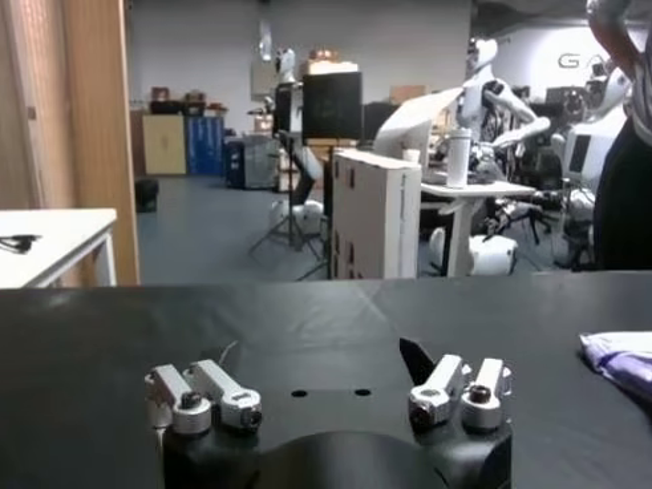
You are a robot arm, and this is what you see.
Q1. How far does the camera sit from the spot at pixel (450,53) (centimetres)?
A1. 654.2

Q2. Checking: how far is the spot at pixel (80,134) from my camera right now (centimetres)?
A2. 205.1

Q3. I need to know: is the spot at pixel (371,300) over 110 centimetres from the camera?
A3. no

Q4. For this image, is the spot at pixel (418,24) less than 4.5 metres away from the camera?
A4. no

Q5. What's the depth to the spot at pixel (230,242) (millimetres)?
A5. 3803

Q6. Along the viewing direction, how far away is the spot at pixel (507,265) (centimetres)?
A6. 300.2

